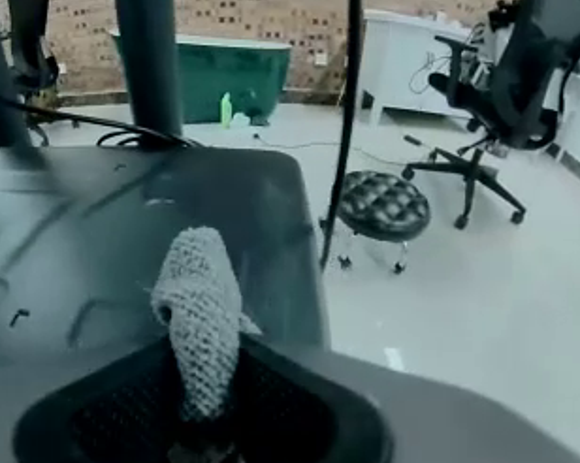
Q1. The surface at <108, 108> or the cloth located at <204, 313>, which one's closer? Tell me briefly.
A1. the cloth located at <204, 313>

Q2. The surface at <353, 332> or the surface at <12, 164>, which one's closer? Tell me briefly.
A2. the surface at <12, 164>

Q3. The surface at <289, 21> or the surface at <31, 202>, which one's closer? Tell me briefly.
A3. the surface at <31, 202>

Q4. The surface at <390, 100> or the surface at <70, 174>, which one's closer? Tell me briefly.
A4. the surface at <70, 174>

